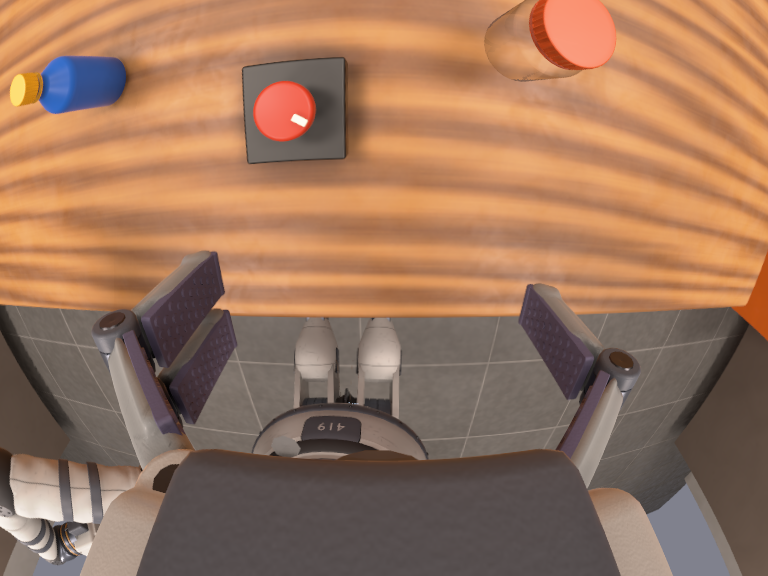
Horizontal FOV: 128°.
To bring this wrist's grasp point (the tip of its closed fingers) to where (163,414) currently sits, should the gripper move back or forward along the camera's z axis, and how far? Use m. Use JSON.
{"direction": "back", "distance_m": 0.081}

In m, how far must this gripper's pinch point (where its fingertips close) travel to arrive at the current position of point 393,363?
0.67

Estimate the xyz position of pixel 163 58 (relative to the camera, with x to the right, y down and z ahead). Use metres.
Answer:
(-0.219, -0.228, 0.239)

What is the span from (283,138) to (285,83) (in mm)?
43

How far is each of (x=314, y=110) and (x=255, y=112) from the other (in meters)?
0.04

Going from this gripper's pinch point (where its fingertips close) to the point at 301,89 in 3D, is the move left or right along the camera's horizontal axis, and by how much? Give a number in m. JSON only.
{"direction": "left", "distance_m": 0.057}

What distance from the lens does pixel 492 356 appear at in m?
1.54

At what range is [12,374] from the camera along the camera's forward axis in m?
1.37

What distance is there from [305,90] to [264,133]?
0.148 feet

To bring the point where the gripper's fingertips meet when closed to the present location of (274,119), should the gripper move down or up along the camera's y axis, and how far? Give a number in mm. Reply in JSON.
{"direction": "up", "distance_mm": 132}

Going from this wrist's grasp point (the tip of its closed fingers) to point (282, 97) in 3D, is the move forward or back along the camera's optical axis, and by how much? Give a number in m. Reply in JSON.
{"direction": "forward", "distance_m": 0.087}

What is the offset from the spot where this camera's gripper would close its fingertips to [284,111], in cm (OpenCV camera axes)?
(-7.0, -13.7, 9.3)

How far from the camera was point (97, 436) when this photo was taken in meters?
2.02

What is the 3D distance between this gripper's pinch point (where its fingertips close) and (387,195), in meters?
0.21

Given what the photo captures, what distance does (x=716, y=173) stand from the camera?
0.962ft

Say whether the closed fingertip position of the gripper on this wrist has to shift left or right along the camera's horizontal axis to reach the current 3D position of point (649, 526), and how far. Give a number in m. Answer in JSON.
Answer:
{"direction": "right", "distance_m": 0.041}

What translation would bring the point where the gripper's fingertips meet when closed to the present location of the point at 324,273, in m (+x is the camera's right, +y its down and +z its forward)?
(-0.060, -0.021, 0.230)

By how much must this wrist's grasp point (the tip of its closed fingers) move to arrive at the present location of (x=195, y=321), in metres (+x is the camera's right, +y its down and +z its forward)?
(-0.061, 0.006, -0.028)

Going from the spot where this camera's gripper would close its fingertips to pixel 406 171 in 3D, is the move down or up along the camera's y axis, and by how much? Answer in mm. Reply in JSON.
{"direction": "up", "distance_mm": 115}

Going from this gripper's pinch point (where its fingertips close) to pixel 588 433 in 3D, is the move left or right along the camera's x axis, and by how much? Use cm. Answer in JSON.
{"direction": "right", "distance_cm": 5.0}
